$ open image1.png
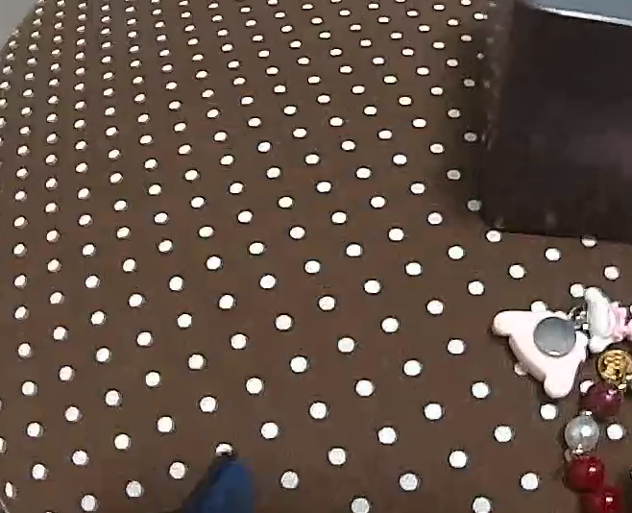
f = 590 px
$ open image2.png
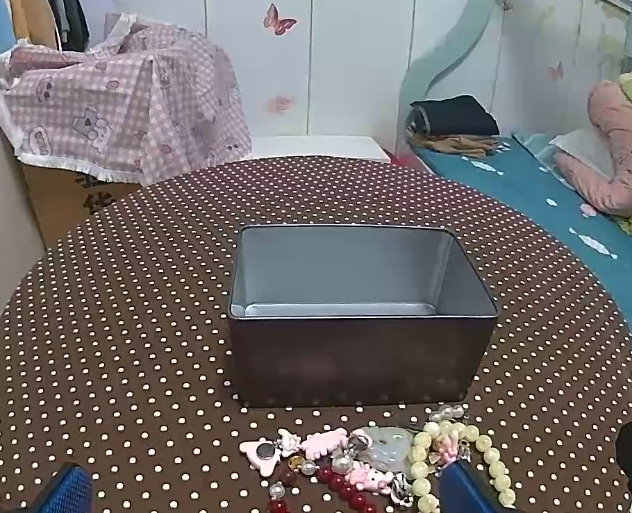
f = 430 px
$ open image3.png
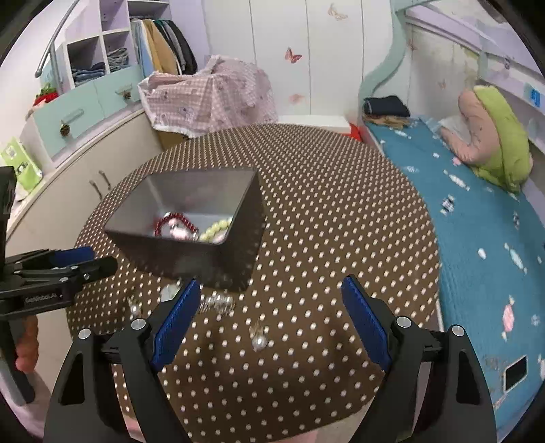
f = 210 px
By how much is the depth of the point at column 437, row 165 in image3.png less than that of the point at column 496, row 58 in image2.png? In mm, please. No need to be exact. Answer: 846 mm
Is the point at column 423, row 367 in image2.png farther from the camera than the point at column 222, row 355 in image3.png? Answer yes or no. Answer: yes
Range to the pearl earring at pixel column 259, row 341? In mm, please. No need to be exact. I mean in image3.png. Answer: 141 mm
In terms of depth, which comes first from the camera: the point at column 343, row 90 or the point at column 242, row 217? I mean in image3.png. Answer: the point at column 242, row 217
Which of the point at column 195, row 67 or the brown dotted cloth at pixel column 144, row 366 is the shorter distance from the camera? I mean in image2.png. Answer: the brown dotted cloth at pixel column 144, row 366
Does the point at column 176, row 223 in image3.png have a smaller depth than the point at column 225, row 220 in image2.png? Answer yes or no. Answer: yes
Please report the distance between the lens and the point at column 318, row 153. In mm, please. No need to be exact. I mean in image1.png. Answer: 179 mm
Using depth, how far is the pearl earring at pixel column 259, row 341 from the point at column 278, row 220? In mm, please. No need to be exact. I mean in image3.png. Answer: 137 mm
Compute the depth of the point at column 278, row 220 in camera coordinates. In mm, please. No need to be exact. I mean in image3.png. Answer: 240 mm
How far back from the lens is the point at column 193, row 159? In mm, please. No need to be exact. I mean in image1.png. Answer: 184 mm
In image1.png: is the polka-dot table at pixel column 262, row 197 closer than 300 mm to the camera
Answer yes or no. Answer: yes
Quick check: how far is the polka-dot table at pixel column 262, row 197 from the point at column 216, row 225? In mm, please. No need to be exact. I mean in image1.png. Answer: 16 mm
